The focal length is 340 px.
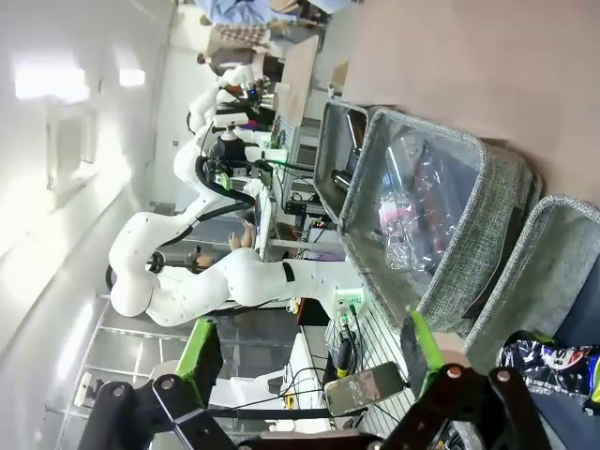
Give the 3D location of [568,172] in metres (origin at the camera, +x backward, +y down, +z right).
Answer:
(-0.257, -0.059, 0.263)

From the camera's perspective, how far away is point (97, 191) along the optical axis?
3113 mm

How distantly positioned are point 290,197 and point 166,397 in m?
2.267

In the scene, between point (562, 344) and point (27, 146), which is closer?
point (562, 344)

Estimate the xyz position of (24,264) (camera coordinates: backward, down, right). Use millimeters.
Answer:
(-1835, 233, -1942)

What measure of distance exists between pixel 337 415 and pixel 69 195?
2895 mm

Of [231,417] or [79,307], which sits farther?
[79,307]

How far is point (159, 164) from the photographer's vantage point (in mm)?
5243

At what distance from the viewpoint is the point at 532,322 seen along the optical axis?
27.0cm

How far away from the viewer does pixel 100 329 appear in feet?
9.931

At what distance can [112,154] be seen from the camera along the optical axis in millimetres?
3399

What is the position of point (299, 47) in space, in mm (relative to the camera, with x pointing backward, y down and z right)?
(-2335, -1402, -8)

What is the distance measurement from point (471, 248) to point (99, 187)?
12.109ft

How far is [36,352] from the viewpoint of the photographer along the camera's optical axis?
1.934m

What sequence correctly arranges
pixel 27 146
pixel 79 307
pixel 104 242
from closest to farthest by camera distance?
pixel 27 146
pixel 79 307
pixel 104 242

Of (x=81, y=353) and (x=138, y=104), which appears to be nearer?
(x=81, y=353)

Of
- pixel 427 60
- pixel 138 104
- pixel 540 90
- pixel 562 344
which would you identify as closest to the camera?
pixel 562 344

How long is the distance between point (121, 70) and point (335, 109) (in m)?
3.491

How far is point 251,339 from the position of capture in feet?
11.702

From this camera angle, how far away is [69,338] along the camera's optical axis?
2.557 metres

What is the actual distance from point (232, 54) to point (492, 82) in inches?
196.04

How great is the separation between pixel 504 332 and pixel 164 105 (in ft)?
18.224

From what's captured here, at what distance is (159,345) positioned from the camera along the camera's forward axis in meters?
3.147
